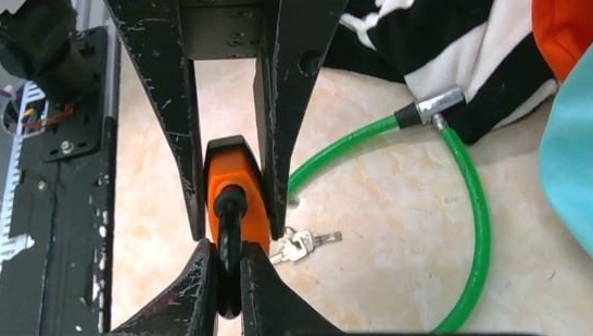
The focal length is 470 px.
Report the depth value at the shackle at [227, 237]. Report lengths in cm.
13.7
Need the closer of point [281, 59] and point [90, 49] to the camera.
point [281, 59]
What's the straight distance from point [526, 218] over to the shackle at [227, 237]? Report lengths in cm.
32.1
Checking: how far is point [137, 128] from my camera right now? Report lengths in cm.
51.1
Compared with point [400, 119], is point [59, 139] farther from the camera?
yes
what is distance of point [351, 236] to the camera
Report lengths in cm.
40.4
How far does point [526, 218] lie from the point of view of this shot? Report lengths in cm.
38.7
